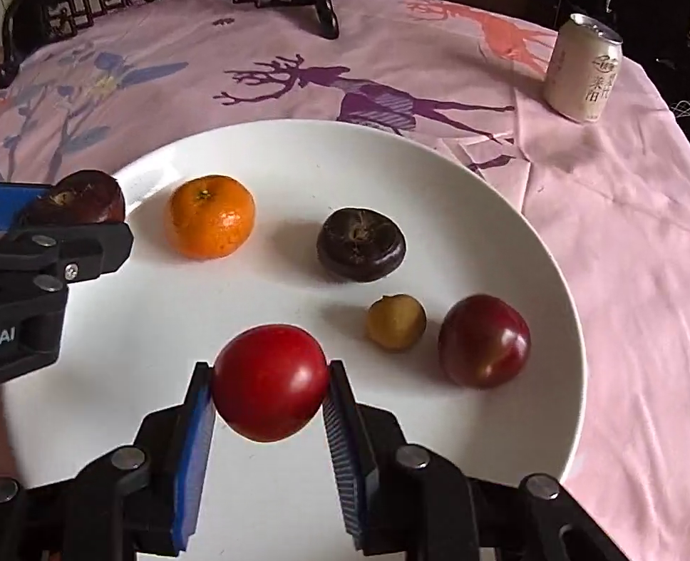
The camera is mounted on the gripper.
the red tomato at pixel (269, 393) depth estimate	10 cm
the surface at (547, 48) vs the surface at (219, 341) farther	The surface at (547, 48)
depth at the surface at (93, 154)	27 cm
the surface at (289, 50) or the surface at (169, 324) nearer camera	The surface at (169, 324)
